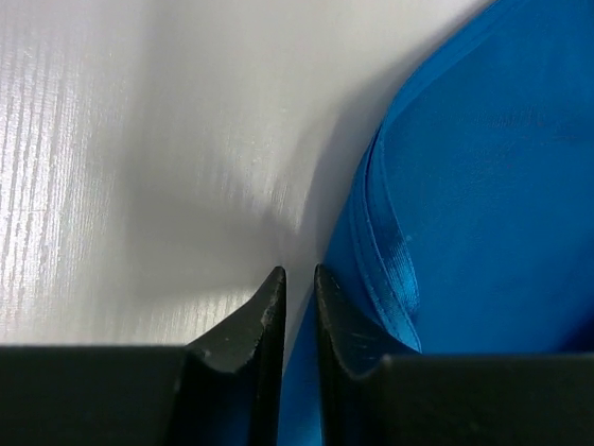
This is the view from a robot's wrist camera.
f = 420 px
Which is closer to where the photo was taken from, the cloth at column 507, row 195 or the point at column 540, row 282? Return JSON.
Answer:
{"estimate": "cloth at column 507, row 195"}
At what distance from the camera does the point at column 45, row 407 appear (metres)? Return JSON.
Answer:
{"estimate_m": 0.033}
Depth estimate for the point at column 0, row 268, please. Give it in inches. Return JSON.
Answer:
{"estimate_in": 4.6}
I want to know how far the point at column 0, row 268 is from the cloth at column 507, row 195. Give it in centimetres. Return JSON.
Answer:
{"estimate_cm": 19.0}
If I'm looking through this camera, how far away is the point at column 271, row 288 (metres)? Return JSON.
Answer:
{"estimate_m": 0.120}
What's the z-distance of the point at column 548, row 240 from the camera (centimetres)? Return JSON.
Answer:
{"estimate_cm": 20.3}
